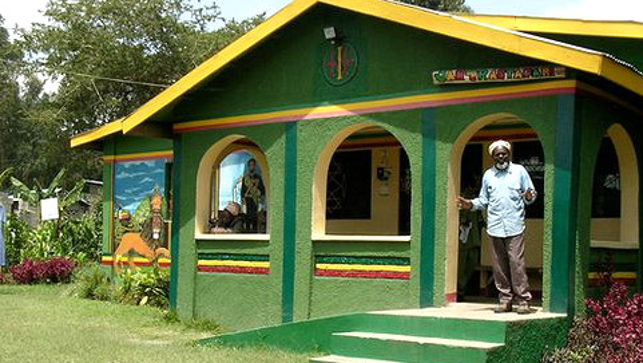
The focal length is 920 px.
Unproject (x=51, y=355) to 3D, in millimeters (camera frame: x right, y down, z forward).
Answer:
(-3019, 1943, 10257)

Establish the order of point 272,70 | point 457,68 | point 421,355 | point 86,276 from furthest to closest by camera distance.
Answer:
point 86,276 > point 272,70 > point 457,68 > point 421,355

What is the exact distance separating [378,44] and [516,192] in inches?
117

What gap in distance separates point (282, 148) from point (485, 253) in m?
3.49

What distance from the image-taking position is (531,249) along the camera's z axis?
13.4 m

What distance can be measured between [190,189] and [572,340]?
6398mm

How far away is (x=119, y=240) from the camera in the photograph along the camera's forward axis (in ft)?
64.5

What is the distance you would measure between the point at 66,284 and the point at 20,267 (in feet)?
4.73

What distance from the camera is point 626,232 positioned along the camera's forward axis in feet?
37.0

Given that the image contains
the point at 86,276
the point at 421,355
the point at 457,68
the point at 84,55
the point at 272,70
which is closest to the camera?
the point at 421,355

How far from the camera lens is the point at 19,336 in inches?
463

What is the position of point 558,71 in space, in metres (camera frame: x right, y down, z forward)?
(2.54, -1.18, 9.94)

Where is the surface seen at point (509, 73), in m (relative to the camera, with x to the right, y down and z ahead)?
(2.10, -1.21, 10.32)

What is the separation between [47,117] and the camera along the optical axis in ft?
117

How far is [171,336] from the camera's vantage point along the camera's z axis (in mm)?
12596

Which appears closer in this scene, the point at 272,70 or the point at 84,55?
the point at 272,70

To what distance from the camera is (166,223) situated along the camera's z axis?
19.1m

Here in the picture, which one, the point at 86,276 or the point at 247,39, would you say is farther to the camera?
the point at 86,276

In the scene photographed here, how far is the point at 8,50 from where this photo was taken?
36.8m

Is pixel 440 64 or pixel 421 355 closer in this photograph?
pixel 421 355

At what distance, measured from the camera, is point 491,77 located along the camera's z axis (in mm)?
10485

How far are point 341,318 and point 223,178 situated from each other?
892 cm

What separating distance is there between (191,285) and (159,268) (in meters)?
4.38
